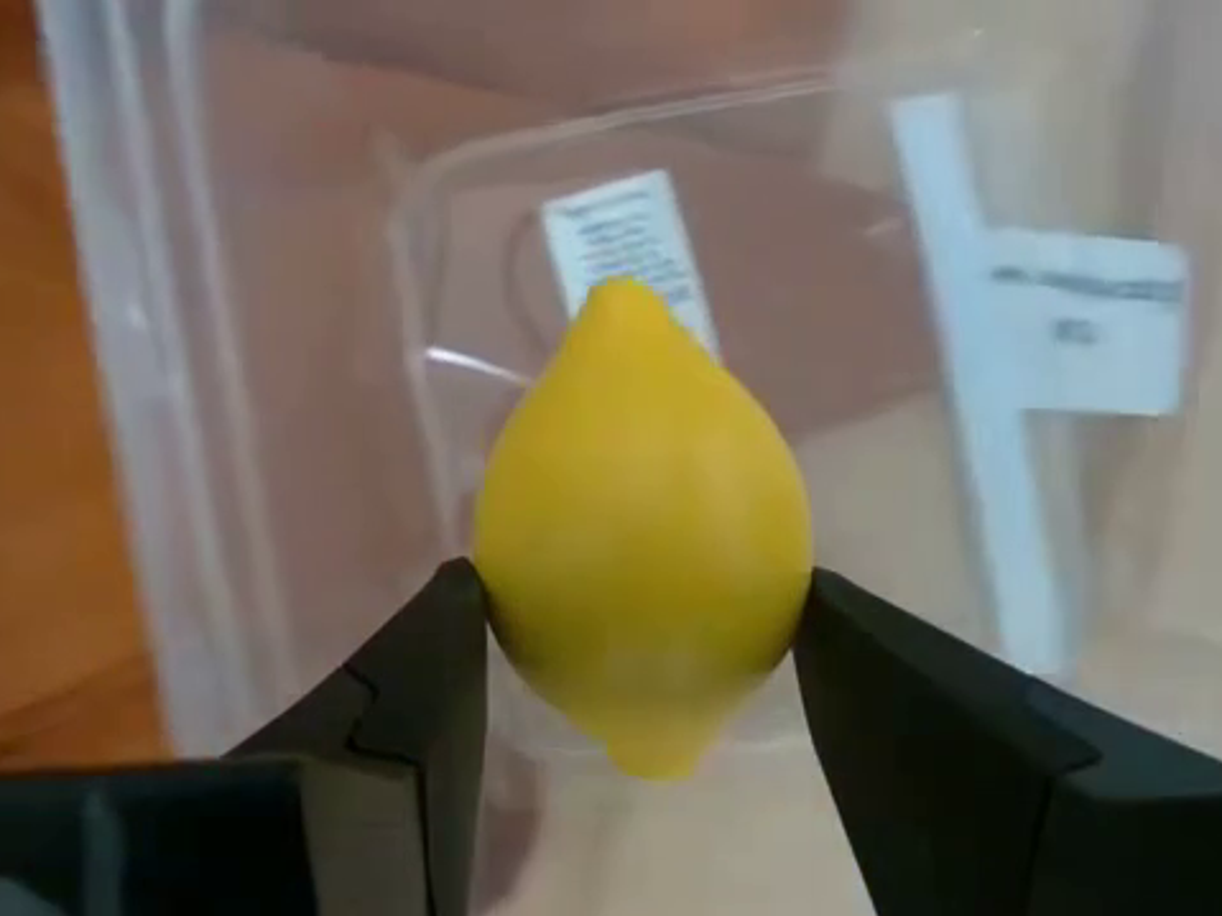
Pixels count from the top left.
Depth of the yellow lemon from the viewer? Give it in cm. Just the number.
Answer: 9.1
how far between the yellow lemon @ 644,506 and the white label @ 1090,292
Give it in cm. Just the number.
Answer: 12.9
how wide would u say the white label @ 1090,292 is
Give it in cm. Just the number.
Answer: 3.8
